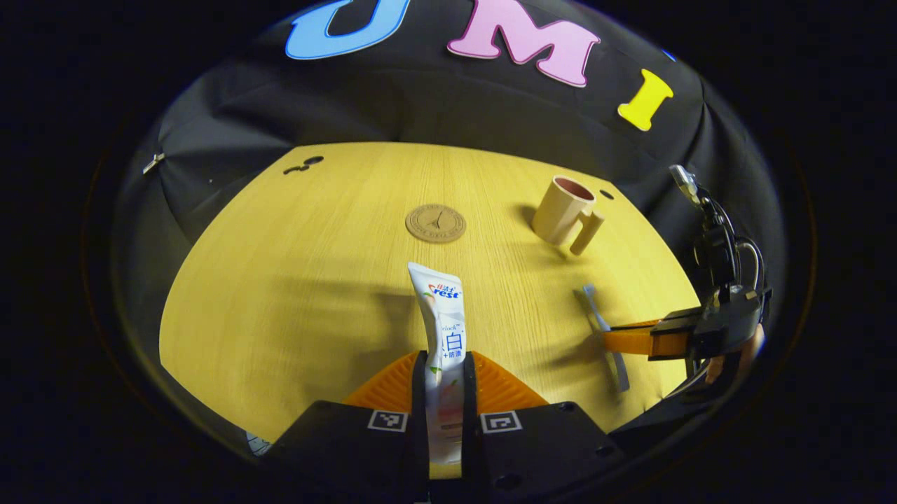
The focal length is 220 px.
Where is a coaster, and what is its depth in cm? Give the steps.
Position in the image: (435, 223)
Endpoints: (405, 223), (465, 223)
Size in the image = 465 - 405 = 60 px
Actual size ≈ 8.9 cm
Distance = focal length × actual size / size in the image = 220 × 8.9 / 60 = 32.6 cm
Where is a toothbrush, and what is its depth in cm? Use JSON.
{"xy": [621, 372], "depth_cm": 18.2}
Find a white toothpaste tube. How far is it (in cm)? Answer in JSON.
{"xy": [440, 311], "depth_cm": 13.8}
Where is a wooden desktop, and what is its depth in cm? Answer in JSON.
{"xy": [301, 280], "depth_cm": 22.7}
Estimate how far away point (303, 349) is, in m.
0.17
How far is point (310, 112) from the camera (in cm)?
36.7
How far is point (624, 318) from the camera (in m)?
0.25
